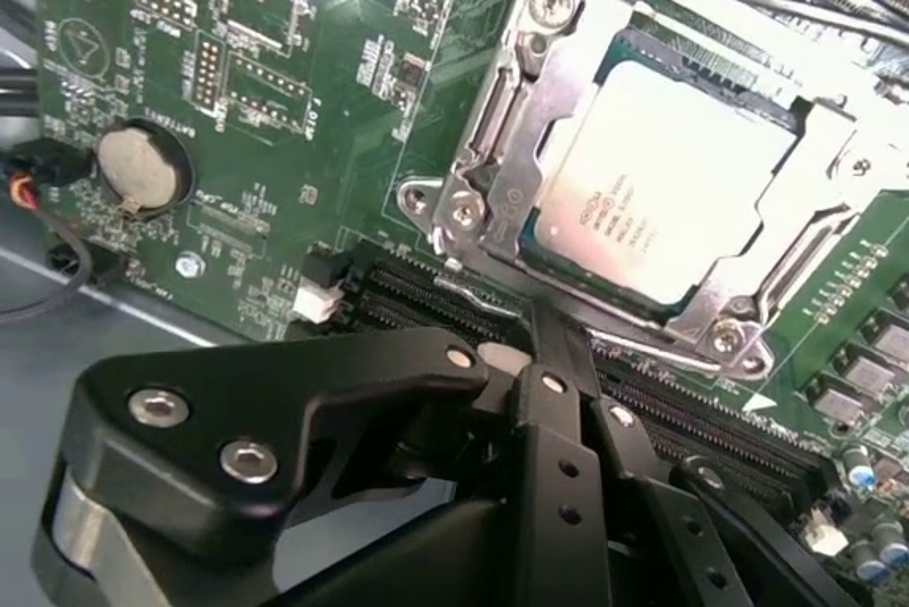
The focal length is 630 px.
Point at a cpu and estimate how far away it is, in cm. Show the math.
Location: (665, 178)
Opposite edges: (615, 283), (701, 92)
Apparent span = √((701 − 615)² + (283 − 92)²) = 209 px
Actual span ≈ 4.4 cm
Distance = focal length × actual span / apparent span = 630 × 4.4 / 209 = 13.3 cm
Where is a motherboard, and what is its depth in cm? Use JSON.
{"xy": [285, 140], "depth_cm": 15.1}
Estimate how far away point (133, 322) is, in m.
0.18
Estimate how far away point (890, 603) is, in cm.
20.2
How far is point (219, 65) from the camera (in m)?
0.14
